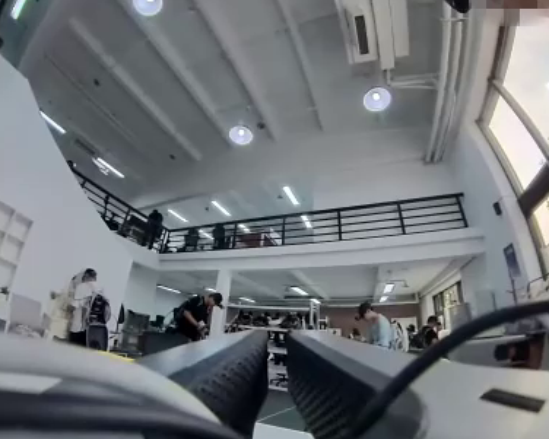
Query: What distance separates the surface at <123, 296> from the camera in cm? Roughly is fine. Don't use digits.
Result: Three hundred fifty centimetres.
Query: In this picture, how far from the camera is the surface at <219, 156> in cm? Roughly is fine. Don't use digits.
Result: Seven hundred eleven centimetres.
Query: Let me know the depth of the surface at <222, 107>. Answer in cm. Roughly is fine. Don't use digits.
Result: Five hundred fifty-one centimetres.
